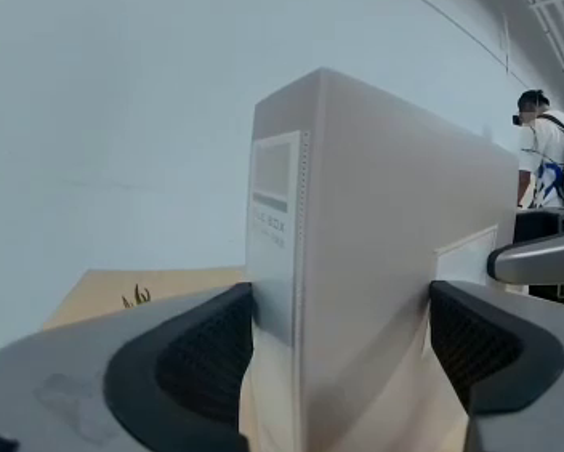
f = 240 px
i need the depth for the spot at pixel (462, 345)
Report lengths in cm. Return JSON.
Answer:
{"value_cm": 6.3}
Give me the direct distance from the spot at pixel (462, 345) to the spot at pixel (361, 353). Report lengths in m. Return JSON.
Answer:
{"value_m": 0.036}
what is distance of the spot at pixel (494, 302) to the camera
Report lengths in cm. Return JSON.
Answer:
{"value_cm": 5.6}
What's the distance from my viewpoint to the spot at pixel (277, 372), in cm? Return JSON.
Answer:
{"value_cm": 9.1}
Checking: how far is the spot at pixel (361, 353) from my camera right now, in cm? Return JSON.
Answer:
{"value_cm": 8.6}
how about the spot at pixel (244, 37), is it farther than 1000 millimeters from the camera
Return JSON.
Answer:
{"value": false}
